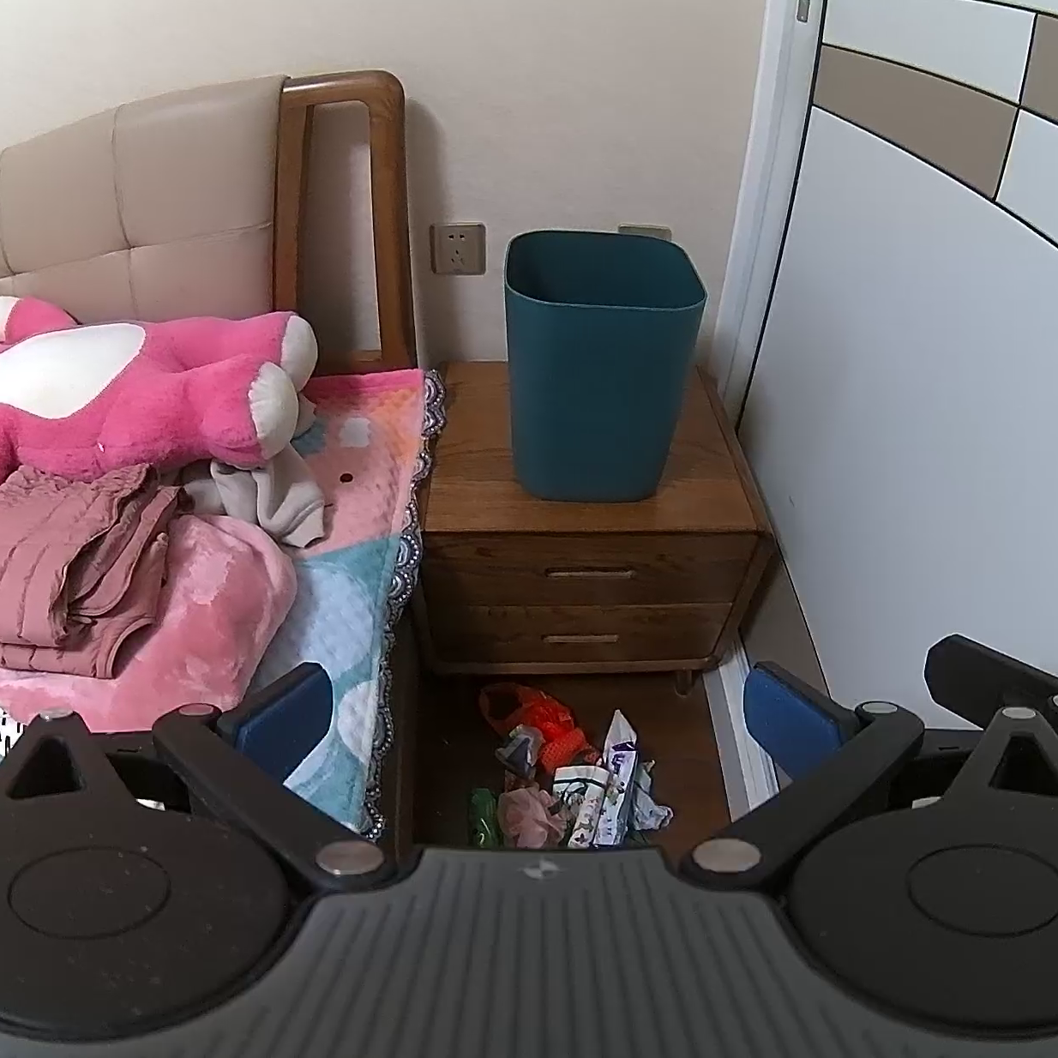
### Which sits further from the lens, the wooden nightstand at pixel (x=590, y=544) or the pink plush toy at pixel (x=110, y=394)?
The wooden nightstand.

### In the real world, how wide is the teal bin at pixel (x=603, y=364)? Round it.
21 centimeters.

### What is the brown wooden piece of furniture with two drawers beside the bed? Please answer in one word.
Nightstand

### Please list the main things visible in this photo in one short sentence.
A bed with a plush toy and folded clothing, a nightstand, a bin, a wall socket, a pale door and a pile of litter on the floor are visible.

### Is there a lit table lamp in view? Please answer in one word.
No

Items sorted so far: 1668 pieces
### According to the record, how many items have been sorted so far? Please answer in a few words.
1668 pieces

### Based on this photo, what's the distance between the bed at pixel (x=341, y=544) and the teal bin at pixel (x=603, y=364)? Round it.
38 centimeters.

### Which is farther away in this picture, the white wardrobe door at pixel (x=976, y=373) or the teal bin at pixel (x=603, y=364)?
The teal bin.

